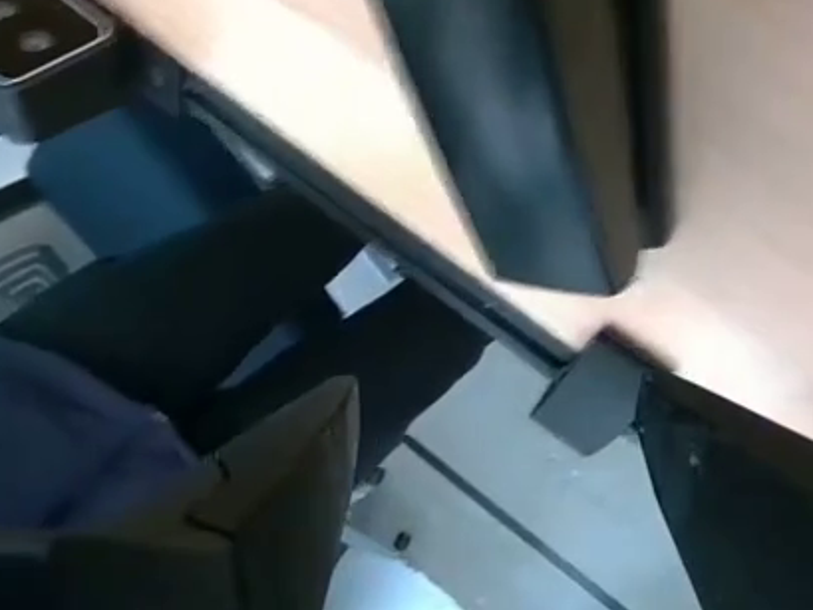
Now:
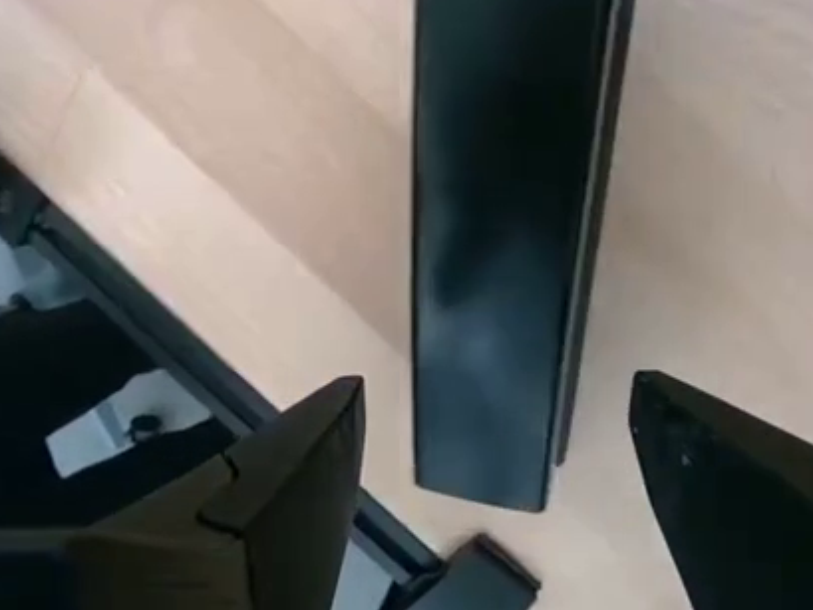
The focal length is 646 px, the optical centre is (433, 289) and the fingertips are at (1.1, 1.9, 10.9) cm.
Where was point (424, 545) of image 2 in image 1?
[558, 340]
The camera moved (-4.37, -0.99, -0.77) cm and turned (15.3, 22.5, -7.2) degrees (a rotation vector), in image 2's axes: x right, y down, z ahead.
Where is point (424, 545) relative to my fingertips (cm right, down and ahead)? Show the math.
Same point in image 1: (558, 340)
Lens distortion: small
Corrected for the turn = (558, 340) rotated by (-15.3, -22.5, 7.2) degrees = (280, 524)
Shift in x = 280 - 424 = -144 px
Pixels from centre = 280 - 433 = -153 px
Depth = (focal length * move right - pixels from centre * move ahead) / shift = (646 * (-4.37) - (-153) * (-0.77)) / (-144) = (-2823.02 - 117.81) / (-144) = -2940.83 / (-144) = 20.4 cm
Right of the camera = (x - centre x) * depth / focal length = (424 - 433) * 20.4 / 646 = -0.3 cm
Down from the camera = (y - centre y) * depth / focal length = (545 - 289) * 20.4 / 646 = 8.1 cm
Offset = (right, down, depth) - fingertips = (-0.3, 8.1, 20.4) - (1.1, 1.9, 10.9) = (-1.4, 6.2, 9.5) cm
Would the fingertips close on that exact spot? no
